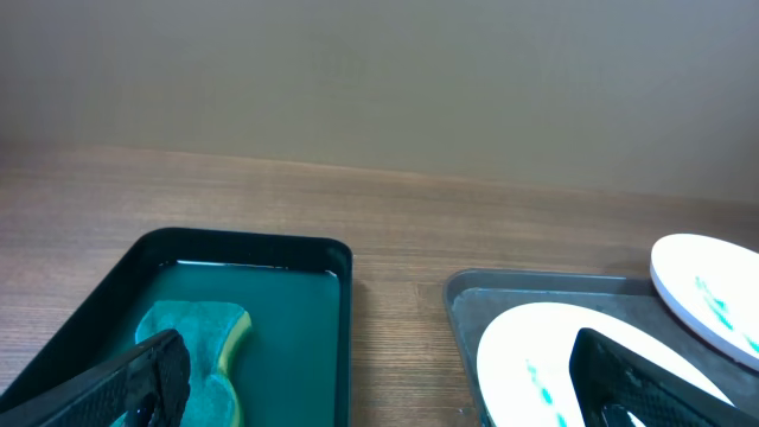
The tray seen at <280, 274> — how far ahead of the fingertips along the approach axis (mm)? 235
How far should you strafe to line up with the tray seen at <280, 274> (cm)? left: 9.5
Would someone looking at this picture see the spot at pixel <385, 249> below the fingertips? no
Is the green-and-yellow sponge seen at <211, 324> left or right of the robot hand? left
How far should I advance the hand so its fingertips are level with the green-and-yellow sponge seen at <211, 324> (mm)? 136
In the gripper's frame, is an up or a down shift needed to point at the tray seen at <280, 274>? down
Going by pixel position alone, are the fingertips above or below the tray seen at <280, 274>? below
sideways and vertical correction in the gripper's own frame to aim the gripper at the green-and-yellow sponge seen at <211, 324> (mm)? left: 118 / down: 115
